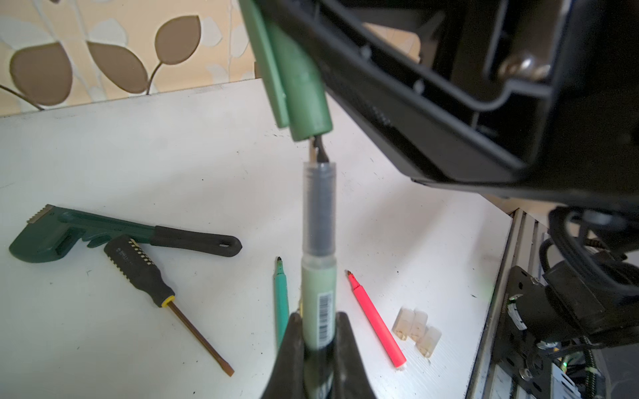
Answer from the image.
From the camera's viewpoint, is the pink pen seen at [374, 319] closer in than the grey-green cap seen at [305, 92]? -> no
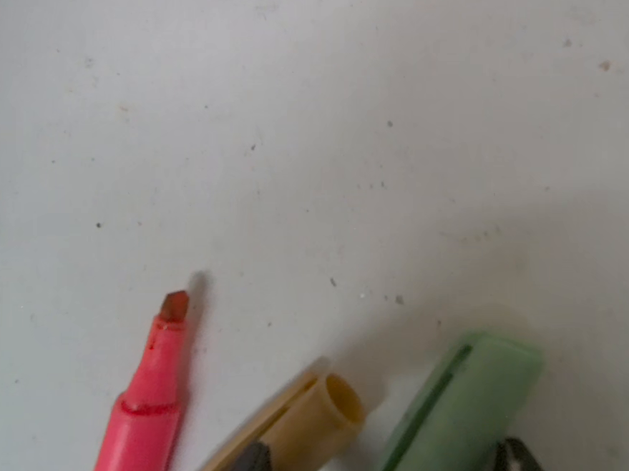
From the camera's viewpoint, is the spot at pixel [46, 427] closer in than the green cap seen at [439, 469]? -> no
